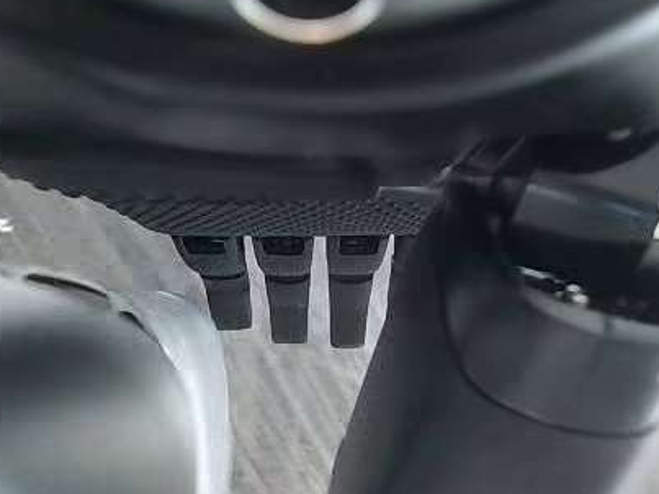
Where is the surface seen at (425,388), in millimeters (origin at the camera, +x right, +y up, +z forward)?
(14, -20, 68)

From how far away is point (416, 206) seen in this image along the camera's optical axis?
80 millimetres

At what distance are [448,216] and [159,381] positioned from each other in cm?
8.6

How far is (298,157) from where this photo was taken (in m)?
0.068

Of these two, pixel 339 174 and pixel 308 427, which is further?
pixel 308 427

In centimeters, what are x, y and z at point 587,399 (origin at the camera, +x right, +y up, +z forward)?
(3.3, -1.9, 6.1)

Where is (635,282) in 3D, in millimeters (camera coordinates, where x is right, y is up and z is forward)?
(40, -5, 63)

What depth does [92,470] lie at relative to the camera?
0.093 metres

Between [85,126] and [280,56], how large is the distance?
2.6cm

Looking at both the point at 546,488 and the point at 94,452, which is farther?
the point at 94,452

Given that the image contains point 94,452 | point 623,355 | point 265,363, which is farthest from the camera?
point 265,363

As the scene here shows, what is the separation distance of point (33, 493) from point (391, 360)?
66mm

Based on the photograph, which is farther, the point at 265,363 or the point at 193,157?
the point at 265,363

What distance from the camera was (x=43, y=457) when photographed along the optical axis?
0.086 m

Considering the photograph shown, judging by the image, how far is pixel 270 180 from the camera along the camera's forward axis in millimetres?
72

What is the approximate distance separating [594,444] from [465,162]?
0.136 feet

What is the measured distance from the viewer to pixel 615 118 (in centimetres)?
6.2

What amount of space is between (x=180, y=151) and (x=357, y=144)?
0.076 ft

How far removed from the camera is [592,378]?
0.196 ft

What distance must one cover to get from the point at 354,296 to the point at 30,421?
12.5 centimetres

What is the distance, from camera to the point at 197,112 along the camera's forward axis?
0.064 metres

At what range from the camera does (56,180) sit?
0.265ft

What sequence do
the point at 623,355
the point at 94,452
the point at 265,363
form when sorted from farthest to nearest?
the point at 265,363 > the point at 94,452 > the point at 623,355
